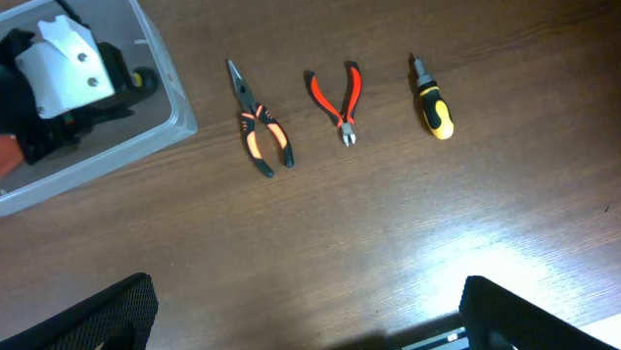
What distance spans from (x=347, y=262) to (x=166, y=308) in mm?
249

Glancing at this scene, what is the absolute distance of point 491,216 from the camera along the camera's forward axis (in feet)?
1.403

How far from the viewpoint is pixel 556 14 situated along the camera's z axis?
1.461 ft

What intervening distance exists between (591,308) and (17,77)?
2.221 ft

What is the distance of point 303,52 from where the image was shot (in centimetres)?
44.0

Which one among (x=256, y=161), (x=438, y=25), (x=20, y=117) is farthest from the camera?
(x=438, y=25)

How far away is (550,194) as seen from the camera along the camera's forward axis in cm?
43.0

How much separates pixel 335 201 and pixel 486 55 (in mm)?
293

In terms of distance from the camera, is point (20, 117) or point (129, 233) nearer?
point (20, 117)

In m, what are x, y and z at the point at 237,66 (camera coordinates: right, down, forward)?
(-0.101, -0.151, 0.438)

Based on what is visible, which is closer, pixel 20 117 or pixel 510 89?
pixel 20 117

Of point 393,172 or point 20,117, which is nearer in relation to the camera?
point 20,117

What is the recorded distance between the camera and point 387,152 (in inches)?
17.01

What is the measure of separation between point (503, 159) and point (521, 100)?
8.6 centimetres

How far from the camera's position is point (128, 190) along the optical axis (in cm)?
42.7

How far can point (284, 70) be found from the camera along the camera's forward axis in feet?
1.437

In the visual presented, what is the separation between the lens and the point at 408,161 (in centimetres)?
43.1

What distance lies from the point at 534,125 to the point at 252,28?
412mm

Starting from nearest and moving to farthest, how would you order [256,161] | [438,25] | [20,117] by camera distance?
1. [20,117]
2. [256,161]
3. [438,25]

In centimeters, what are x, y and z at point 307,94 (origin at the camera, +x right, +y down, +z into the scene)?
(-0.5, -11.0, 43.6)

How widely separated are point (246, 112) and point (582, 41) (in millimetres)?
476

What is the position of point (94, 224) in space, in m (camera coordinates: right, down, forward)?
(-0.293, 0.066, 0.425)

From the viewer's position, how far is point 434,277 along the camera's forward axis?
1.386 ft
